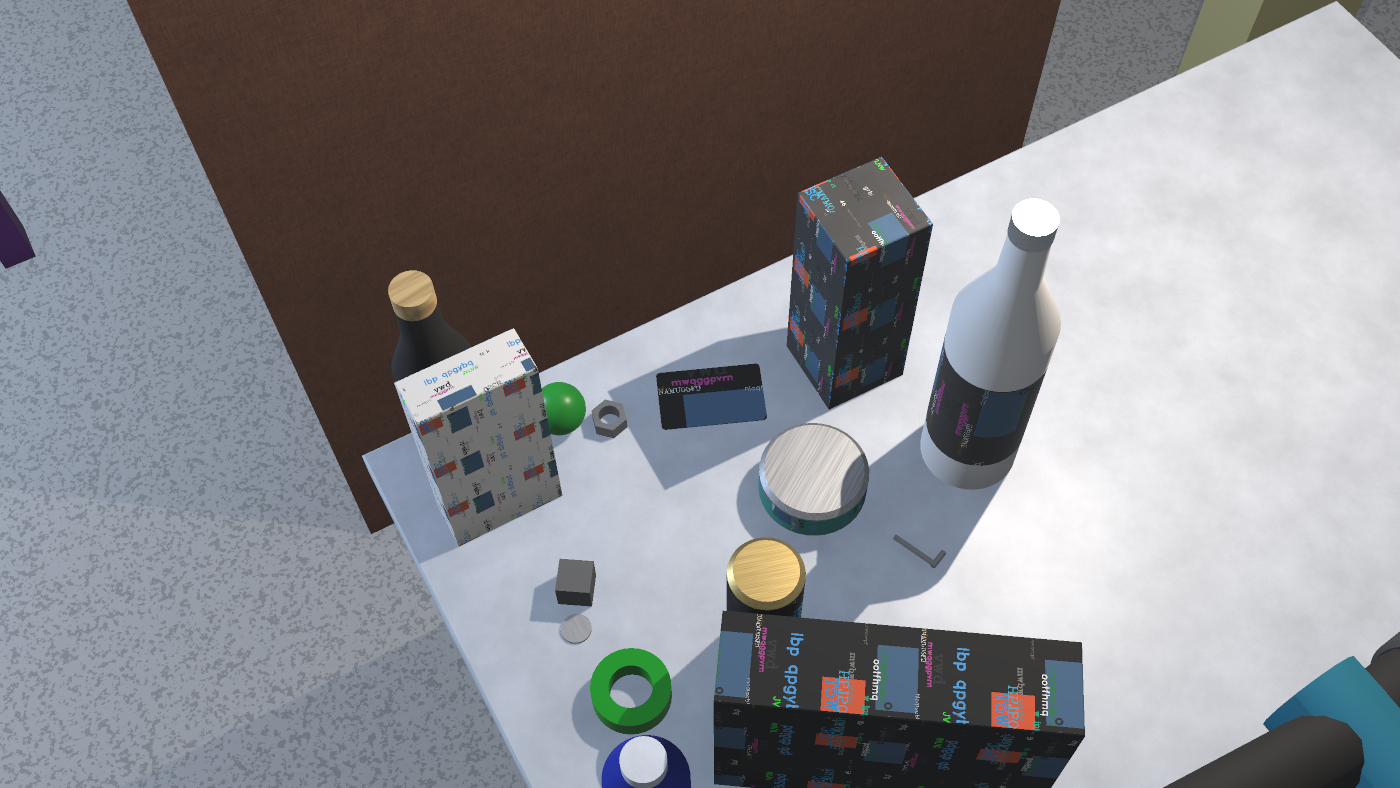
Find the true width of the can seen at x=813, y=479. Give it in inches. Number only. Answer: 3.3
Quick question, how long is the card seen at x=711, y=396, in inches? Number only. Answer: 3.3
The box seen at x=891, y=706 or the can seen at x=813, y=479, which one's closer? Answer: box
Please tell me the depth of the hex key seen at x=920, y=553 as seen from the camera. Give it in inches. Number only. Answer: 45.5
